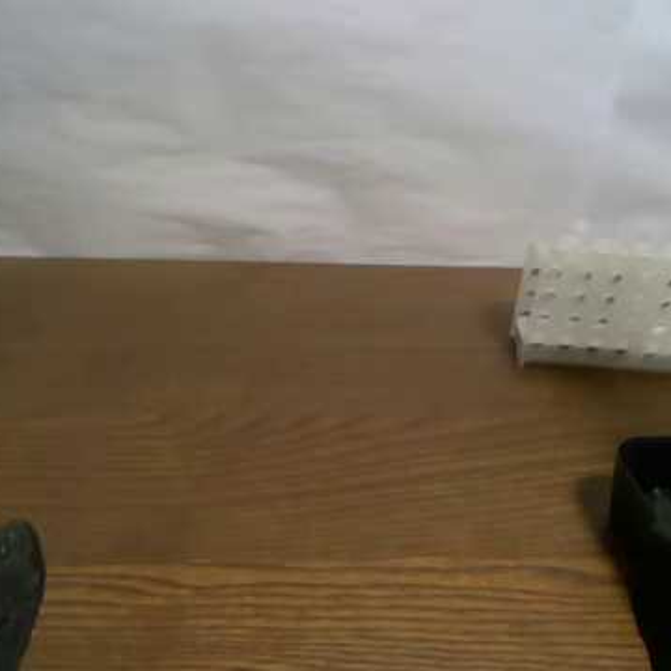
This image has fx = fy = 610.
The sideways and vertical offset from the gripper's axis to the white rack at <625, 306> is 20 centimetres right and 11 centimetres down.
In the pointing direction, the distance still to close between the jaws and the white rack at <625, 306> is 37 centimetres.
